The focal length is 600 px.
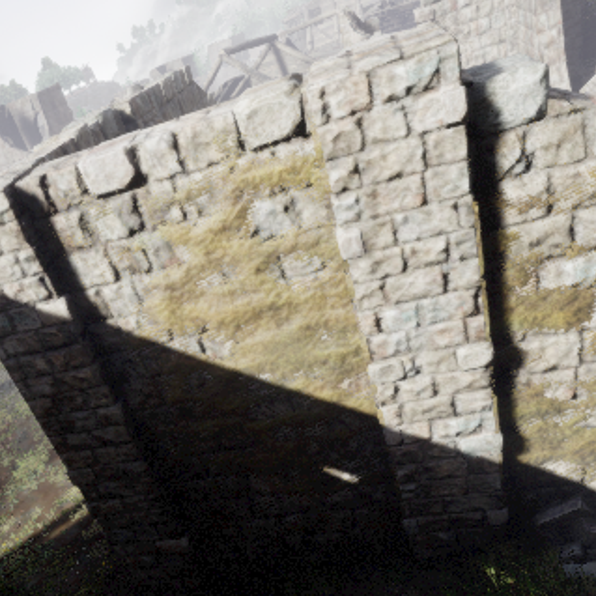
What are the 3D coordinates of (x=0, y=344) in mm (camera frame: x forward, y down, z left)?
(7435, 595, 3906)

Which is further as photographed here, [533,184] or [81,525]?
[81,525]

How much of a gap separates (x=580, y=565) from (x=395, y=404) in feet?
9.78

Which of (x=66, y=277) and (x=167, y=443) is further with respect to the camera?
(x=167, y=443)

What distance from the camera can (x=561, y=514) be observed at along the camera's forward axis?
7982mm

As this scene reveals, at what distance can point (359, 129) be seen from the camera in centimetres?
609

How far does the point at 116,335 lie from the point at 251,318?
71.3 inches

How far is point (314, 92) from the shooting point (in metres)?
5.96

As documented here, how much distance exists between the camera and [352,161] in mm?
6215

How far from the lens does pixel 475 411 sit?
7434 mm

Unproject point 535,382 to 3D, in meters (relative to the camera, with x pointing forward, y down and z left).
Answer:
(7.61, 1.07, -2.81)

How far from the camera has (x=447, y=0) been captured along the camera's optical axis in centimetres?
2368

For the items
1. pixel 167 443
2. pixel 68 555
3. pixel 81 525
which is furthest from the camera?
pixel 81 525

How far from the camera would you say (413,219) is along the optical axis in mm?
6444

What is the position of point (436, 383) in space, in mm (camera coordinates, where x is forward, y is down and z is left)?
(7281, 1054, -1598)

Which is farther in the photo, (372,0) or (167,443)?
(372,0)

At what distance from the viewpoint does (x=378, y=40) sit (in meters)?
7.05

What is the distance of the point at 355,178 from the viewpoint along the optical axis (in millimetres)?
6283

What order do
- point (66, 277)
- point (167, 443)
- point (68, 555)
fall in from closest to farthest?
1. point (66, 277)
2. point (167, 443)
3. point (68, 555)

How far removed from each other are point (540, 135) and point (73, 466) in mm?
7087

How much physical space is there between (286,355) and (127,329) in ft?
6.79

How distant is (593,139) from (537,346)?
2.24 meters

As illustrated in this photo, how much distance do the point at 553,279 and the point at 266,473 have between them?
4.37 meters
